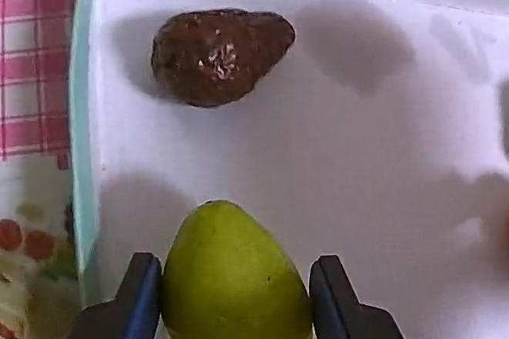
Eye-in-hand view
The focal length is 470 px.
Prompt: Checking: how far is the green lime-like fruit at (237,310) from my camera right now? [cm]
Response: The green lime-like fruit at (237,310) sits about 10.1 centimeters away.

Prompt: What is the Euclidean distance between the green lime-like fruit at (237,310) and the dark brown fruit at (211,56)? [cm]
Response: Roughly 7.6 centimeters in a straight line.

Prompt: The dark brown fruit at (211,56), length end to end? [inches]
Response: Probably 1.8 inches.

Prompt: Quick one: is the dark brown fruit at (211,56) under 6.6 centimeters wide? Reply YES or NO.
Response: YES

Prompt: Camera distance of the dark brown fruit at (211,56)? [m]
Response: It's 0.143 meters away.

